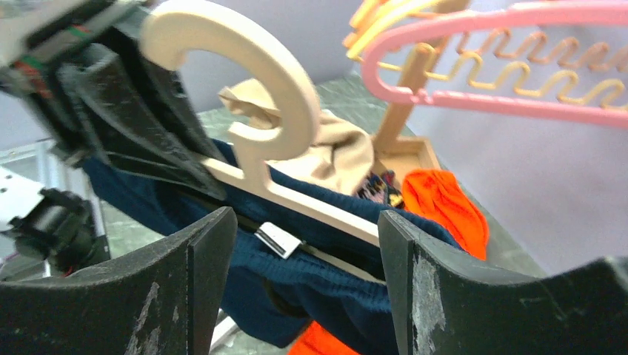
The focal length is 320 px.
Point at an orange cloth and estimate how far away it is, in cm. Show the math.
Pixel: (435, 199)
Opposite edges: (406, 176), (489, 233)
Size in the image = sqrt((489 - 406)**2 + (233 - 176)**2) = 101 px
Physical size ~ 17.3 cm
Distance = focal length * physical size / size in the image = 320 * 17.3 / 101 = 54.8 cm
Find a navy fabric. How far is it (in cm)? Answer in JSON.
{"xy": [343, 301], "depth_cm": 21.6}
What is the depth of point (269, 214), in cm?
24.8
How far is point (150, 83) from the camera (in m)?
0.17
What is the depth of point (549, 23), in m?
0.25
